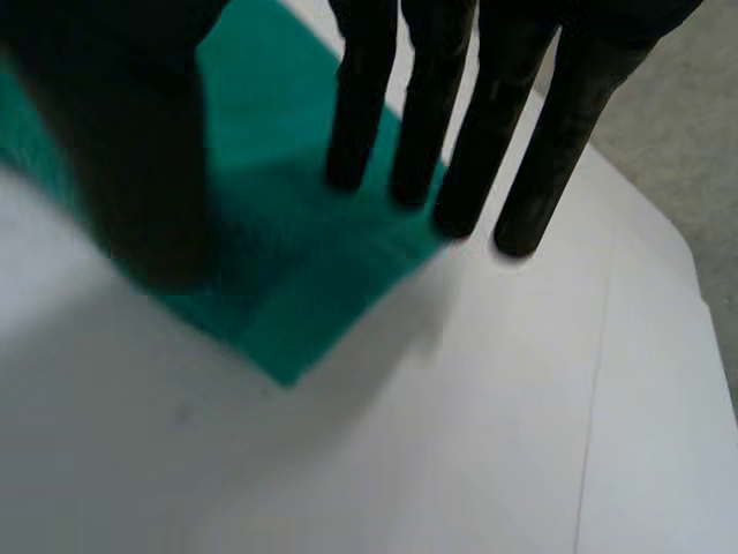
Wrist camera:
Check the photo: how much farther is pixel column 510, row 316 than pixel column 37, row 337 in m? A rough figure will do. 0.12 metres
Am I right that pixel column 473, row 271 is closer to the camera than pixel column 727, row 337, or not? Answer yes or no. yes
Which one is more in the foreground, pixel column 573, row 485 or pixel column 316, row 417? pixel column 316, row 417
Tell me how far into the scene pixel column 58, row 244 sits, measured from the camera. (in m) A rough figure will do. 0.13 metres
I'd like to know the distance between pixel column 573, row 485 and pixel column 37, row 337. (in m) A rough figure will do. 0.20 metres
